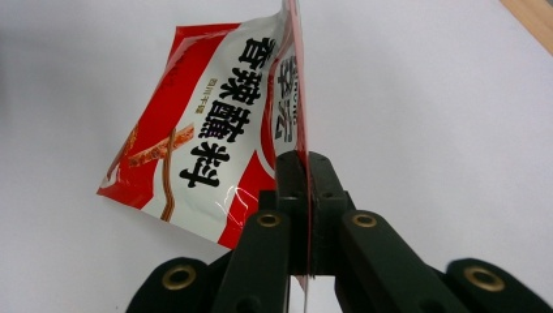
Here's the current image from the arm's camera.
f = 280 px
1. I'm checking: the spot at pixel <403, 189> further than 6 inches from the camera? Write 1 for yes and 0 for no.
1
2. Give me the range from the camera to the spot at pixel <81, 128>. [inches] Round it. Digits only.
9
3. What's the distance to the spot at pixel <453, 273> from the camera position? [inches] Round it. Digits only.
2
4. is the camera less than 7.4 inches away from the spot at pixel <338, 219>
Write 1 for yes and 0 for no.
1
